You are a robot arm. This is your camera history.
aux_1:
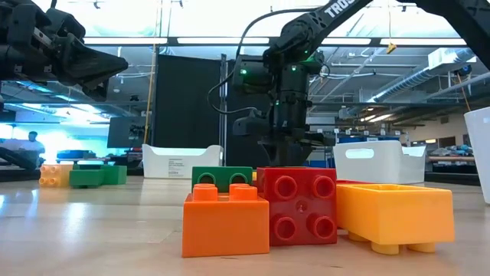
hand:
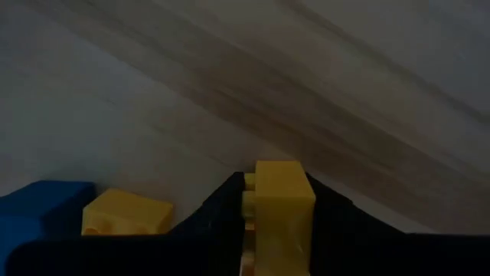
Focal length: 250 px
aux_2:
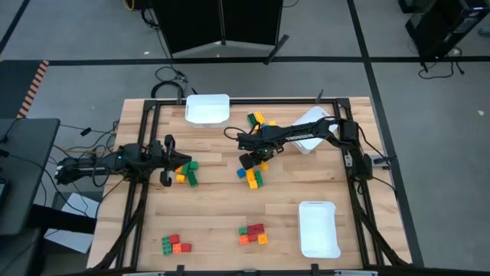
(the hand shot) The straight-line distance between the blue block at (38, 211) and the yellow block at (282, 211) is 9.1 cm.
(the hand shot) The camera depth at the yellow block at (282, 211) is 7.8 cm.
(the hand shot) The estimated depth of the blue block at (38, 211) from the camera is 9.2 cm.
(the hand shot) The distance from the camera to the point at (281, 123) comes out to 10.2 cm.
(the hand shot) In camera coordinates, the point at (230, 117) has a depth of 10.3 cm.
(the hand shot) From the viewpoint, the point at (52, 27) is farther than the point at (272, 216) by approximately 2.1 cm.
